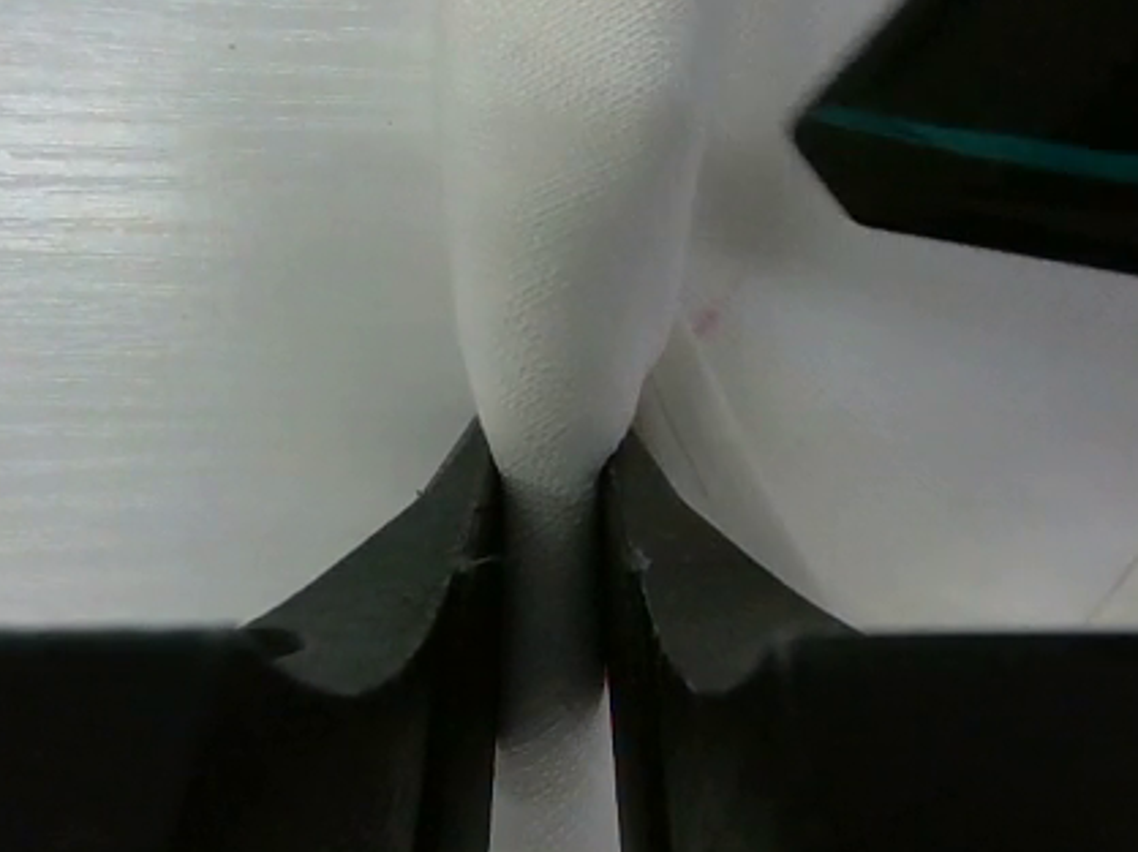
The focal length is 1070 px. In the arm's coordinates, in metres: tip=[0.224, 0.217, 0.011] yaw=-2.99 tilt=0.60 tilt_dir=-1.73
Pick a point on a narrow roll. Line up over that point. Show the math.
Narrow roll: at (581, 36)
Where the gripper would land: (547, 431)
Error right in the image ≈ 0.001 m
Error up in the image ≈ 0.054 m
Image right, in the arm's axes = (cos(yaw), sin(yaw)) = (cos(-2.99), sin(-2.99)) = (-0.989, -0.151)
Image up, in the arm's axes = (-sin(yaw), cos(yaw)) = (0.151, -0.989)
Move = error right × image right + error up × image up = 0.001 × (-0.989, -0.151) + 0.054 × (0.151, -0.989) = (0.007, -0.054) m
Target = tip + move = (0.224, 0.217) + (0.007, -0.054) = (0.231, 0.163) m
Distance to move = √(0.007² + (-0.054)²) = 0.054 m
Lined up before the move (within 0.02 m)? 0.054 ≥ 0.02, so no
